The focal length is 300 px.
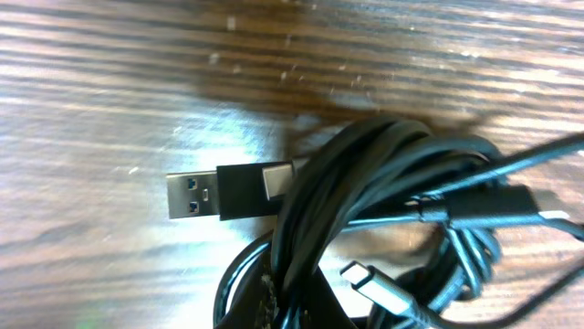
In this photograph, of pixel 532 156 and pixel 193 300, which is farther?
pixel 193 300

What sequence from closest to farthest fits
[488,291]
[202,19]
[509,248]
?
[202,19]
[509,248]
[488,291]

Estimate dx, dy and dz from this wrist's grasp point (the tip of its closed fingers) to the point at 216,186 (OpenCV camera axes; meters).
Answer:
(-0.027, -0.026, 0.013)

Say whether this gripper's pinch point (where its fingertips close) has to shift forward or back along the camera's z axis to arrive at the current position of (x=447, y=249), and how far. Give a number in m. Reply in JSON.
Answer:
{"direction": "forward", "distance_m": 0.020}

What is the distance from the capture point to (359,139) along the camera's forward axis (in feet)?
0.30

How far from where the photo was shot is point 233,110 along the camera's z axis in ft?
0.30

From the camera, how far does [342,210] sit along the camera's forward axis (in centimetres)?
8.6

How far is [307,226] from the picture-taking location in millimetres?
88

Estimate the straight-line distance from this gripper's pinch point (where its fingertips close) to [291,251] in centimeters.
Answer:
1.2

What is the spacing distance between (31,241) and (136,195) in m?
0.06

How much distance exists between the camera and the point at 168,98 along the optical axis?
0.09 metres

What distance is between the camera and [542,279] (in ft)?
0.49

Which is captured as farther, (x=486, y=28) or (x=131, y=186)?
(x=131, y=186)

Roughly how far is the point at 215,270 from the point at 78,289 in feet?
0.23

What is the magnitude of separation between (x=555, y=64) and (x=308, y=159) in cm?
7.7

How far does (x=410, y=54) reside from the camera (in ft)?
0.27

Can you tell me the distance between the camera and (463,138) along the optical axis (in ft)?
0.31

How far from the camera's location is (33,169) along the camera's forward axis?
4.04 inches

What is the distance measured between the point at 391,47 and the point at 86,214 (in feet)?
0.41

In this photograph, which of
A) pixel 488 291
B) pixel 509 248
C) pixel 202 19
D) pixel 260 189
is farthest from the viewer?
pixel 488 291

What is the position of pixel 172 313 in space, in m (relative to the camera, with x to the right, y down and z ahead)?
(-0.066, 0.080, 0.160)

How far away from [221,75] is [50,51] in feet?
0.15

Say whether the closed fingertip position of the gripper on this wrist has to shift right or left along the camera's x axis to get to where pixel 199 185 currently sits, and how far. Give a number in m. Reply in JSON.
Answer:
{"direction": "left", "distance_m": 0.033}

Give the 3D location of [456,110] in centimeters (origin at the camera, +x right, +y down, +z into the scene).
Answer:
(5.2, -1.7, 9.3)

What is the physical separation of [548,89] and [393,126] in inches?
1.93

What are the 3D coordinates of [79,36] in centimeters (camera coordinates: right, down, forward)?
(-5.6, -3.4, 7.8)

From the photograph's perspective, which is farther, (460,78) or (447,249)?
(447,249)
